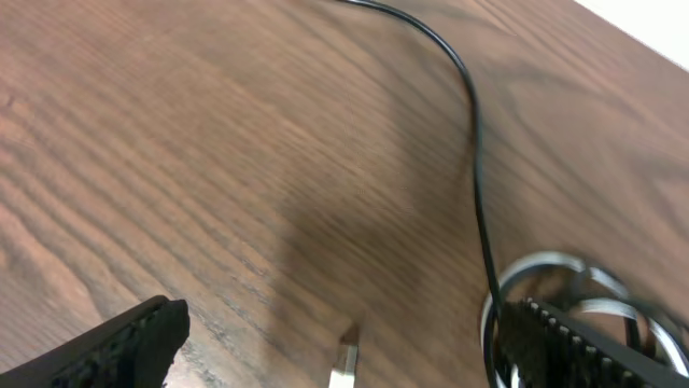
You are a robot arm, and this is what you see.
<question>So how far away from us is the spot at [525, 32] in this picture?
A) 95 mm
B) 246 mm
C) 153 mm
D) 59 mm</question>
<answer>B</answer>
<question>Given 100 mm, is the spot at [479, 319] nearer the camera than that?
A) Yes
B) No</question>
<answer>B</answer>
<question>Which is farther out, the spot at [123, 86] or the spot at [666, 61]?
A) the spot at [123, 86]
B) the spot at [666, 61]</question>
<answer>B</answer>
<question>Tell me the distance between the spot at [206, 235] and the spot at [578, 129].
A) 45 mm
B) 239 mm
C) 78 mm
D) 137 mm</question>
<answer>B</answer>
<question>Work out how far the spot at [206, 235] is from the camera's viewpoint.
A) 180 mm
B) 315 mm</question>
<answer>A</answer>
